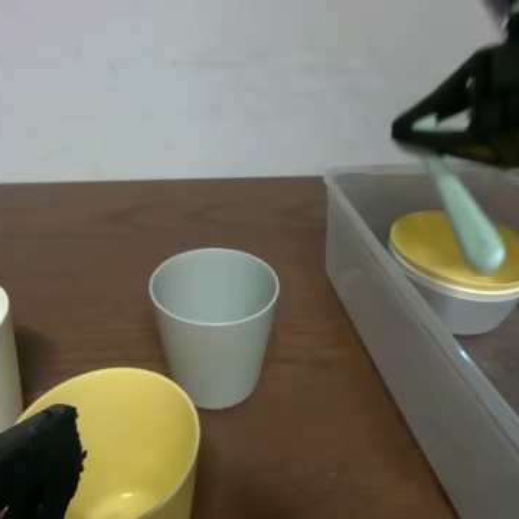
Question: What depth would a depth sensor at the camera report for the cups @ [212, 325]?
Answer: around 25.2 centimeters

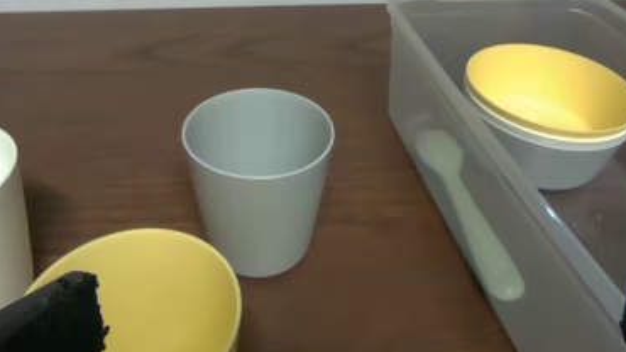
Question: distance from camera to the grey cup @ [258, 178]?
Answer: around 25.2 centimeters

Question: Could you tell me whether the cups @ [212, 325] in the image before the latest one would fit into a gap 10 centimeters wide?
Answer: yes

